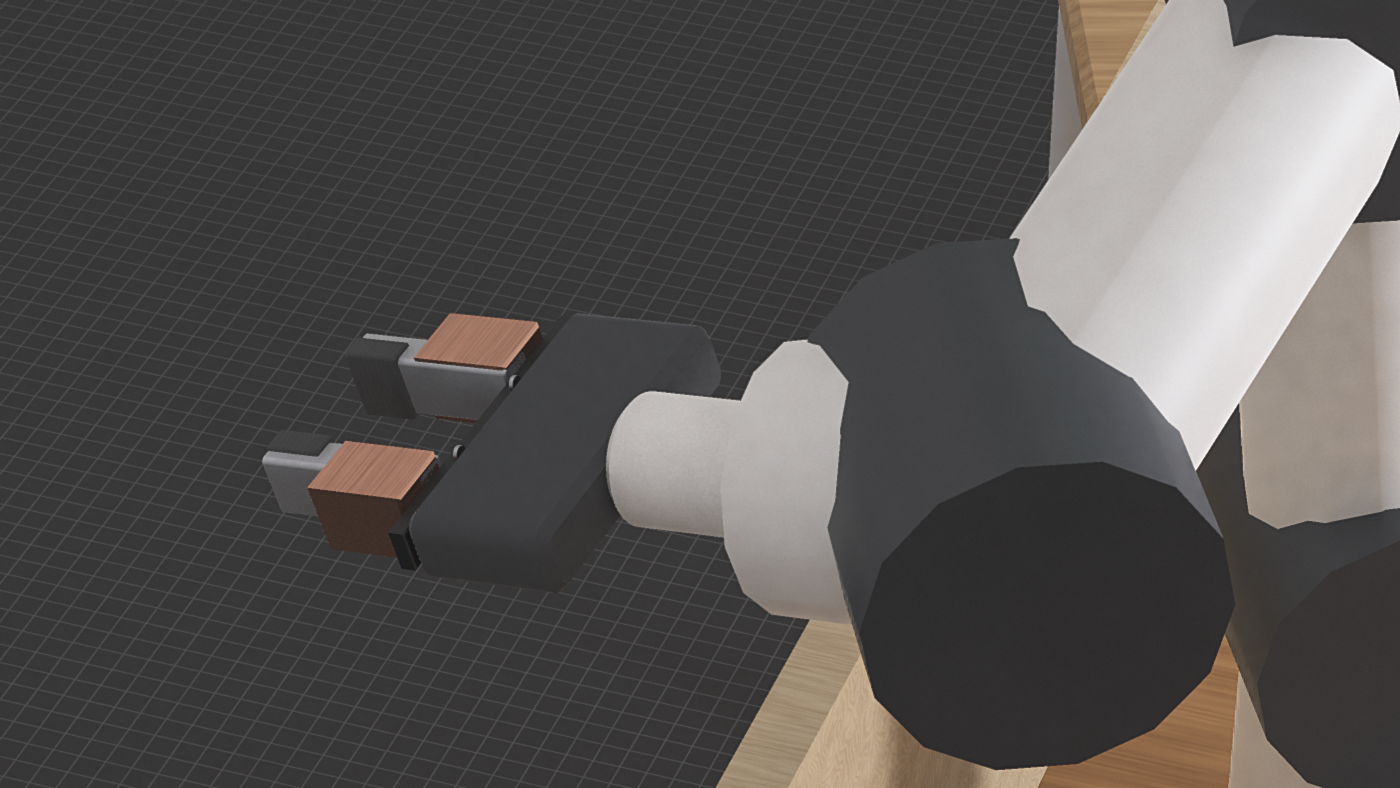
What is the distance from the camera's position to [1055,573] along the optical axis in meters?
1.486

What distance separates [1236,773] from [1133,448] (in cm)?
33.8

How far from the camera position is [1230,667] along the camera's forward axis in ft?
6.685

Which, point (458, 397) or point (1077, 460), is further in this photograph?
point (458, 397)

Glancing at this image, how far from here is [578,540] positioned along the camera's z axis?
158.2cm

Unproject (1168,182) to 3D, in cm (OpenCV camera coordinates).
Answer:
(13.3, -6.0, 154.8)

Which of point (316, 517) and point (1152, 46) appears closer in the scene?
point (1152, 46)

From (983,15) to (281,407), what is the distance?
683 mm

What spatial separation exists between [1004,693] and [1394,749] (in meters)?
0.264

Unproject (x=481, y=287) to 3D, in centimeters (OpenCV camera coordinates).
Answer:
(-14.2, -6.9, 353.7)

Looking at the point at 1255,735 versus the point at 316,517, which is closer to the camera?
the point at 1255,735

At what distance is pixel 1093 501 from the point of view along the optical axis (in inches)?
58.05

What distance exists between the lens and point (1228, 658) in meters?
2.042

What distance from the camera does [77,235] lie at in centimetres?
358.1

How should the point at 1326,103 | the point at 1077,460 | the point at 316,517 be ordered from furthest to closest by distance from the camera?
the point at 316,517 → the point at 1326,103 → the point at 1077,460

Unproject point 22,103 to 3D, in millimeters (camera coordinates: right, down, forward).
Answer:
(-462, -198, 3719)

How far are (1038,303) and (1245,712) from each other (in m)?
0.293

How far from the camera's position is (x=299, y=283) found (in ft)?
11.605

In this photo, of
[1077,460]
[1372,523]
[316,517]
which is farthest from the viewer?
[316,517]

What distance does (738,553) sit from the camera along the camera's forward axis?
1.547m

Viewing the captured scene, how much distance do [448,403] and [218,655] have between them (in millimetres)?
1560

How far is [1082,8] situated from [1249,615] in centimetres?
123.9

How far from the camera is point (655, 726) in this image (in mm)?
3152
